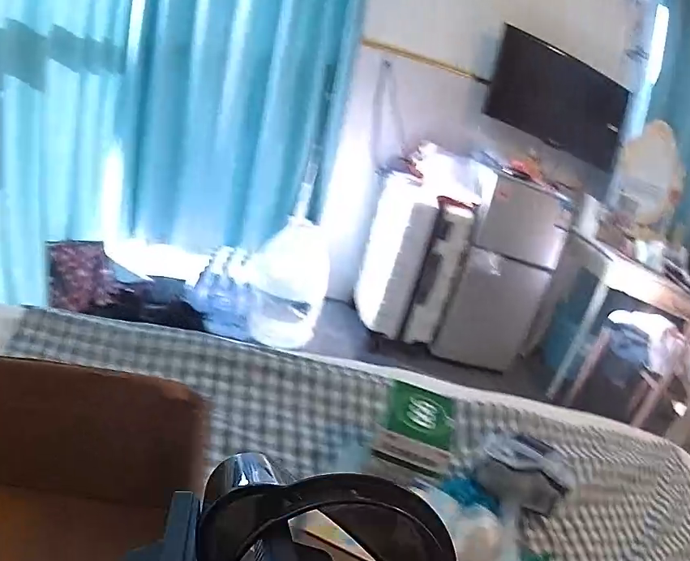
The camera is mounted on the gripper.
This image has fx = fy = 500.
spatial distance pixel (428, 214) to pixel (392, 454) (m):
1.43
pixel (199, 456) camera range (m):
0.28
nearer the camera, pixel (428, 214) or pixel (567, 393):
pixel (428, 214)
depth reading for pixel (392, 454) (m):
0.46
